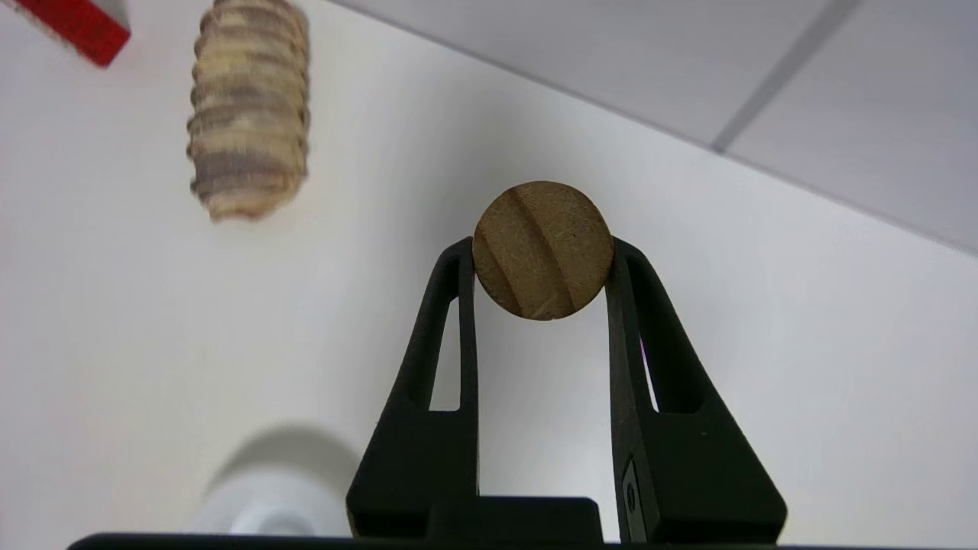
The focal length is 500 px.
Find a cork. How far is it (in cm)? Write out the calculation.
Location: (542, 250)
Edge pixels: (485, 288), (599, 212)
Size in pixels = sqrt((599 - 485)^2 + (288 - 212)^2) = 137 px
Actual size ≈ 3.2 cm
Depth = focal length * actual size / size in pixels = 500 * 3.2 / 137 = 11.7 cm
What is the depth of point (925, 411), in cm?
28.2
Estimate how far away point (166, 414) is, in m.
0.307
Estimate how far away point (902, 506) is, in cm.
27.4
